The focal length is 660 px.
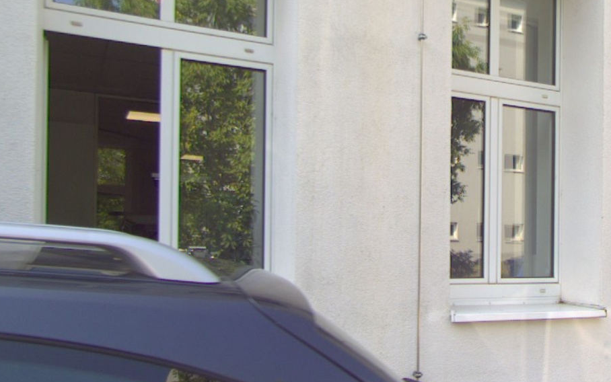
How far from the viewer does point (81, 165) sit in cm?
307

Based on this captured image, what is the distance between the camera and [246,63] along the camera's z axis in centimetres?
384

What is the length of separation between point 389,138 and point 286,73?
71cm

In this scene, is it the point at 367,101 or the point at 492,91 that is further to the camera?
the point at 367,101

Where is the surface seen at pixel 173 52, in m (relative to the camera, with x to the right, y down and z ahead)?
(-0.59, -0.61, 3.31)

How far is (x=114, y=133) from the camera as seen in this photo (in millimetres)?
3184

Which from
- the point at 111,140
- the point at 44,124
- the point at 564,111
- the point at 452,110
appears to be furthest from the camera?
the point at 564,111

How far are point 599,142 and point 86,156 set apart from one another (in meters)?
3.95

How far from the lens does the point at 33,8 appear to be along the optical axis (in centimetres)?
307

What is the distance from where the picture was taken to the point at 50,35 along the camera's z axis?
10.1 feet

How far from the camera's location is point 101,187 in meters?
3.09

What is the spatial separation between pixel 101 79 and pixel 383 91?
5.54ft

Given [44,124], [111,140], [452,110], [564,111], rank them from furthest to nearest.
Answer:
[564,111] → [452,110] → [111,140] → [44,124]

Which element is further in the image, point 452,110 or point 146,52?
point 452,110

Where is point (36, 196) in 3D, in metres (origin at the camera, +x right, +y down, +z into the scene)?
(-1.10, 0.03, 3.00)

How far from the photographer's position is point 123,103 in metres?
3.24

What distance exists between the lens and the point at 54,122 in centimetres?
304

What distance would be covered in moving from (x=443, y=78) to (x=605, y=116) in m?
1.70

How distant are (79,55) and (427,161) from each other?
1779 mm

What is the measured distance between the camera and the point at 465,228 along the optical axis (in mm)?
3769

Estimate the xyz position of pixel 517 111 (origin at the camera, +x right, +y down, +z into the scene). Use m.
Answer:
(1.29, -0.47, 3.92)

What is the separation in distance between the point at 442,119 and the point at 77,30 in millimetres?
1866

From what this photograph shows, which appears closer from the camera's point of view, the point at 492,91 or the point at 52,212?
the point at 52,212
